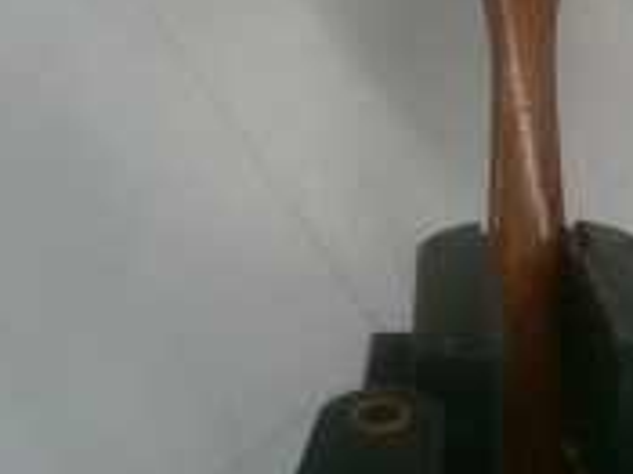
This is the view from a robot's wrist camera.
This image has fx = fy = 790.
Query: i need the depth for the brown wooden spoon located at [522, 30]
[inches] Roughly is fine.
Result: approx. 4 inches
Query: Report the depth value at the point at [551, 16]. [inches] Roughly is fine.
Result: approx. 4 inches
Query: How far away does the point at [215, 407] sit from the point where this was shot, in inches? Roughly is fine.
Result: approx. 7 inches
